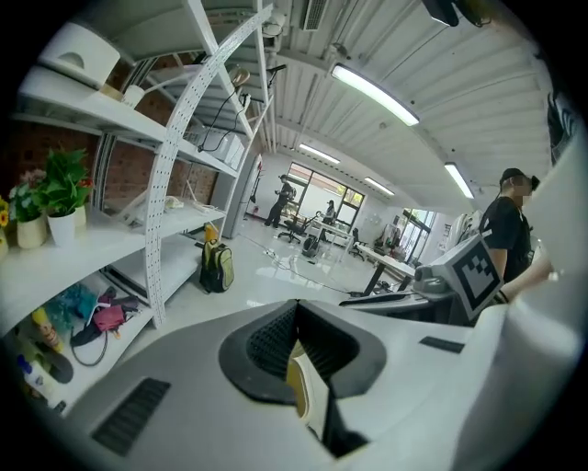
Is it the case that the surface at (262, 205) is closer to the camera than the green backpack at pixel (218, 265)? Write 1 for yes and 0 for no.
Answer:
0
depth from camera for the surface at (271, 152)
Round it. Tell me briefly.
Answer:
Estimated at 4.2 meters.
how much further is the surface at (272, 152) than the surface at (269, 129) from the cam
Round it. Tell me briefly.
Answer:
1.3 meters behind.
Distance of the surface at (221, 238) from the lens? Round it. Tell me briefly.
Answer:
2.2 meters or so.
